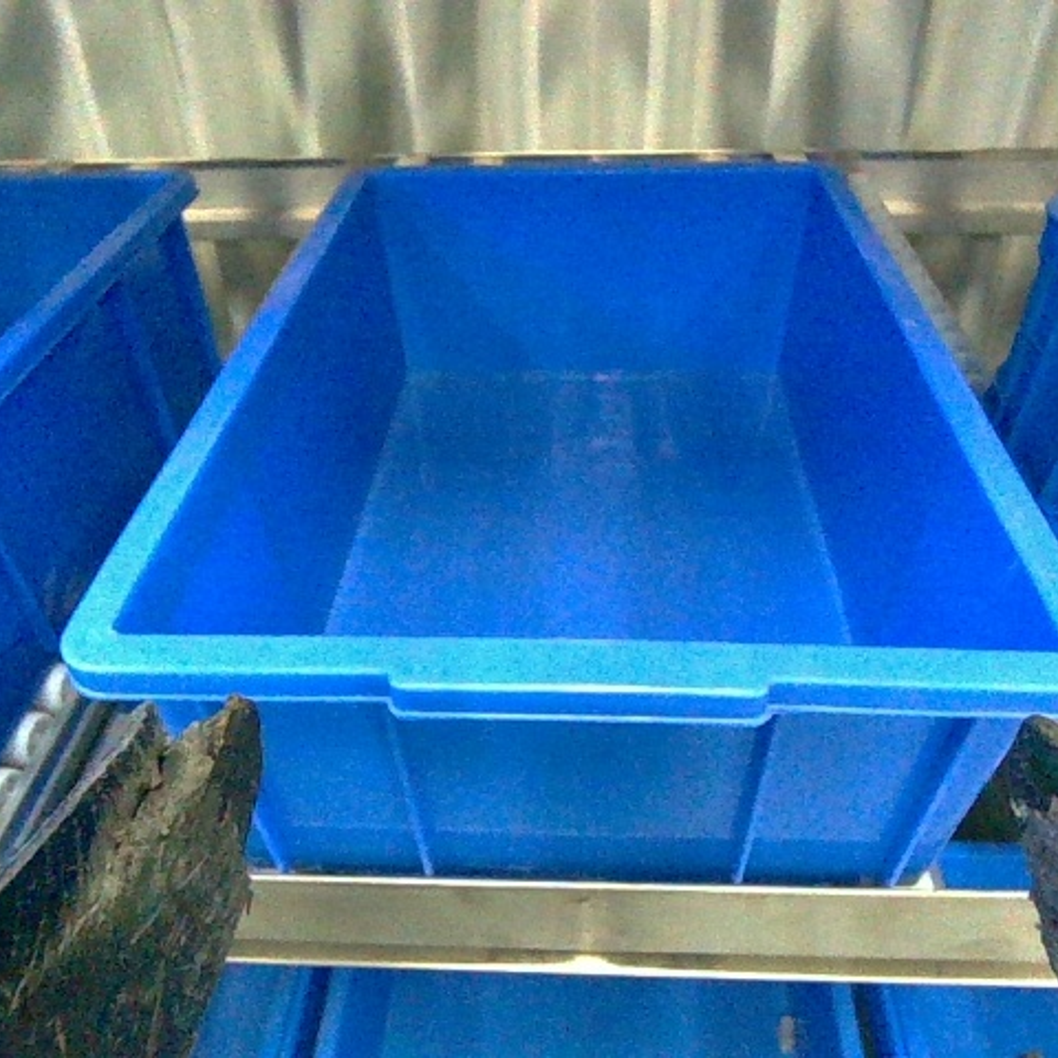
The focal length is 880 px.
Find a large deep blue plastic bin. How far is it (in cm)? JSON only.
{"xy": [605, 534], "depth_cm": 59.4}
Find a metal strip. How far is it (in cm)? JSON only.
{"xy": [913, 948], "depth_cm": 37.1}
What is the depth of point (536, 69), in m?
1.217
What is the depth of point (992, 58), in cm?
116.5
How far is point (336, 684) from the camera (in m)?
0.274
